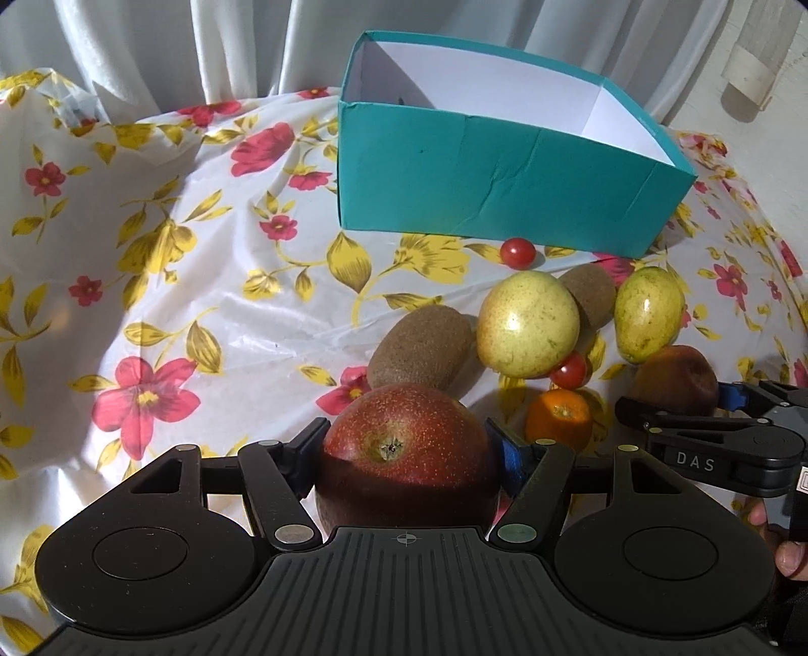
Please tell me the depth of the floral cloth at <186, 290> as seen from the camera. about 237 millimetres
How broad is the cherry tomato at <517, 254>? about 26 millimetres
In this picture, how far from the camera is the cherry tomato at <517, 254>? about 267 millimetres
